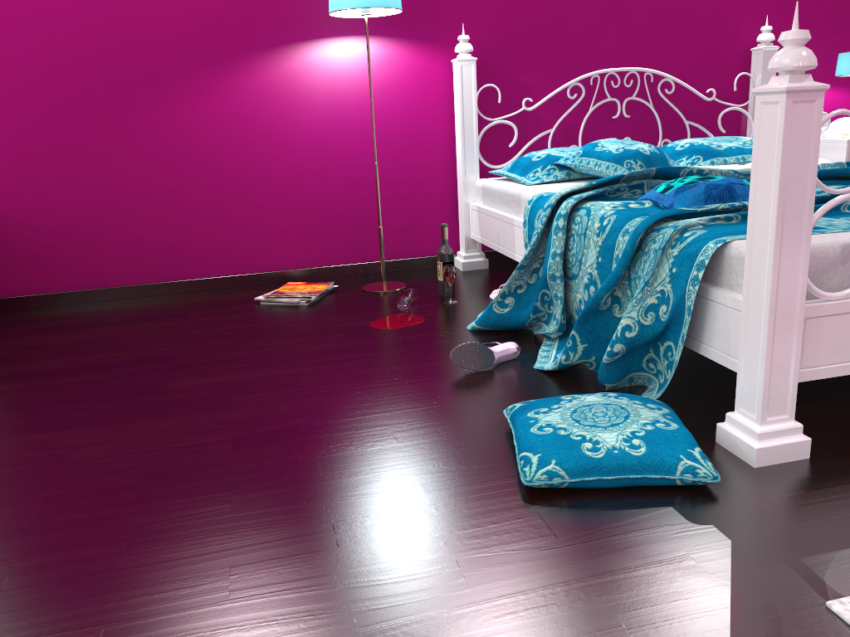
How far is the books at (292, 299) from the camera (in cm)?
328.0
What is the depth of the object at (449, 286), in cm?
301.6
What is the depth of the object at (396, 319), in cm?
280.2
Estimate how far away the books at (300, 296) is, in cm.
327.6
